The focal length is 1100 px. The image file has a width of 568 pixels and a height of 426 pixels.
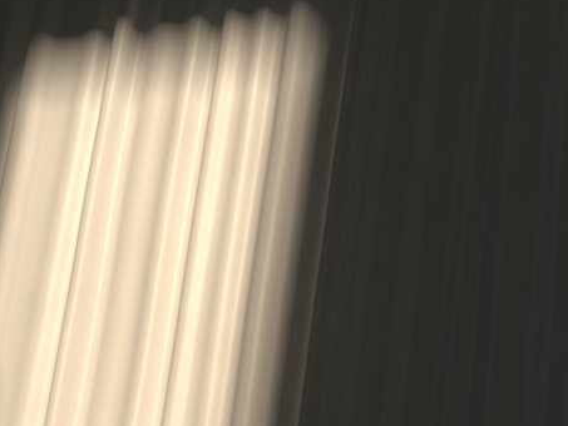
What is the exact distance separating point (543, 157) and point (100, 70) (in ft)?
8.39

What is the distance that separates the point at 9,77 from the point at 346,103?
2.16 meters

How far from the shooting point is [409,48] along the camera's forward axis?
5655 millimetres

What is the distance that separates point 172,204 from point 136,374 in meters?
0.91

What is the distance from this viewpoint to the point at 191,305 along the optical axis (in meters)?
5.46

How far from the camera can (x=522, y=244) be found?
16.3 ft

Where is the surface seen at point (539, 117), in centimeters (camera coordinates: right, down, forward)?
(114, -41, 521)

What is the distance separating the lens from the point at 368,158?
5.46 meters

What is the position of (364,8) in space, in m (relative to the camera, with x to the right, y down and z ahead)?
(0.39, -0.98, 5.81)

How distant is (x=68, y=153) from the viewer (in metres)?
6.17

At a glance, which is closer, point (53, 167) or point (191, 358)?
point (191, 358)

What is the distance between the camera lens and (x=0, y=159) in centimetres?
642

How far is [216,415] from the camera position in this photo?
17.0 ft

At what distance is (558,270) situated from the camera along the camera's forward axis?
192 inches

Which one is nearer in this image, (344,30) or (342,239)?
(342,239)

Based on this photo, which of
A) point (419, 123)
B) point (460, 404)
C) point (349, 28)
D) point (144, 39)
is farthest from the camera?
point (144, 39)

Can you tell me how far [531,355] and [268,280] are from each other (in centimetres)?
131

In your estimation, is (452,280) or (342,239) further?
(342,239)

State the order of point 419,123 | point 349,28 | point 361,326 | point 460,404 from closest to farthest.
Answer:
point 460,404
point 361,326
point 419,123
point 349,28

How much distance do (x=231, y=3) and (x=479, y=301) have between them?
2.23 m

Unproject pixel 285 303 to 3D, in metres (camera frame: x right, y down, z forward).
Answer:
(0.01, 0.43, 5.32)

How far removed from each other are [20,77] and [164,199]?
1.44 metres

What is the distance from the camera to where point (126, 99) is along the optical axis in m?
6.21
